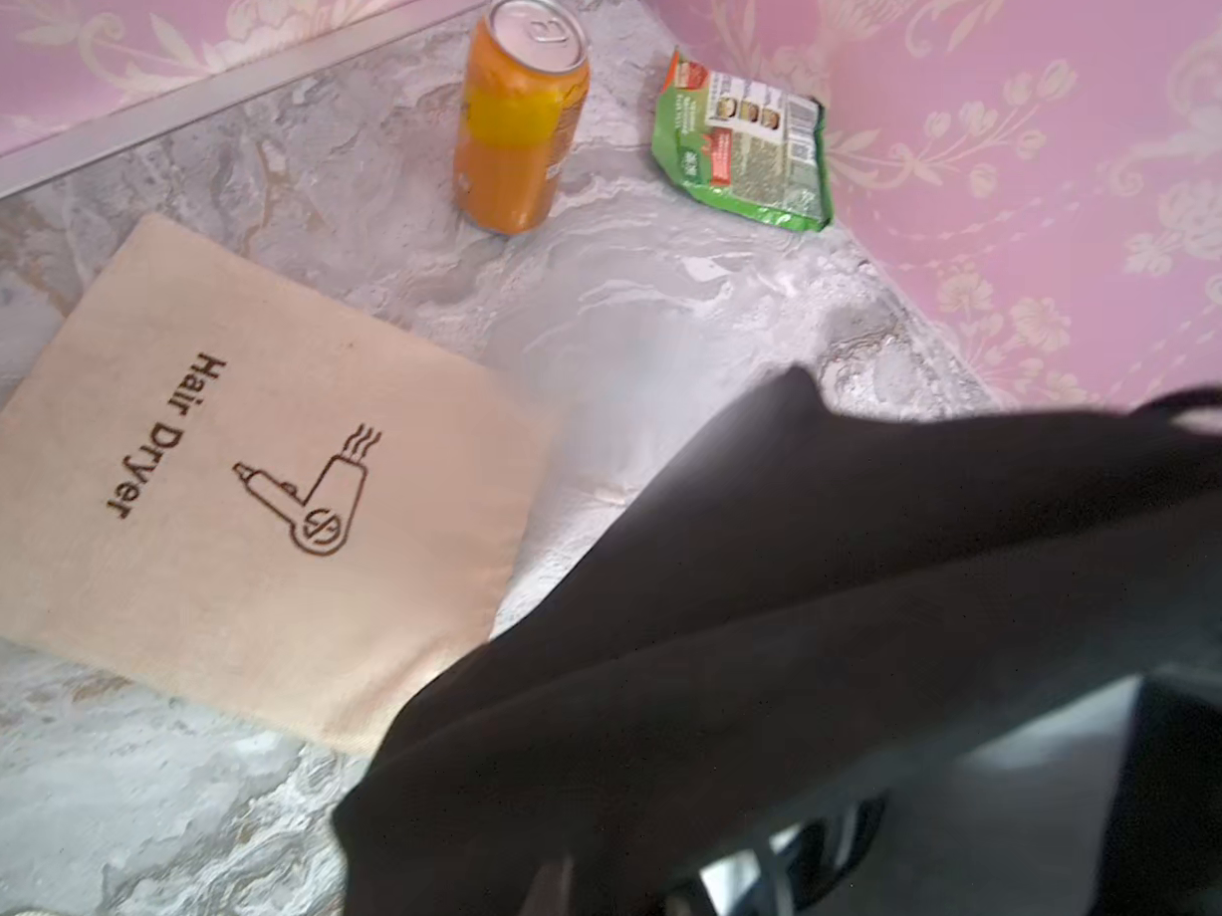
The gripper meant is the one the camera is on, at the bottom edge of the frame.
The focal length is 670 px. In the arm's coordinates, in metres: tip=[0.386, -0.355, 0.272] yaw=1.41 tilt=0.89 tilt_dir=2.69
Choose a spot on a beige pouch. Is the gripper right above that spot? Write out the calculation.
Beige pouch: at (237, 503)
Where the gripper would land: (618, 890)
Offset right in the image: about -0.111 m
Offset up in the image: about 0.138 m
Image right, in the arm's axes = (cos(yaw), sin(yaw)) = (cos(1.41), sin(1.41)) = (0.160, 0.987)
Image up, in the arm's axes = (-sin(yaw), cos(yaw)) = (-0.987, 0.160)
Move = offset right * image right + offset up * image up = -0.111 * (0.160, 0.987) + 0.138 * (-0.987, 0.160) = (-0.154, -0.087) m
New position = tip + move = (0.386, -0.355) + (-0.154, -0.087) = (0.232, -0.442) m
Distance to move = sqrt((-0.154)^2 + (-0.087)^2) = 0.177 m
Lined up (within 0.02 m)? 0.177 >= 0.02, so no
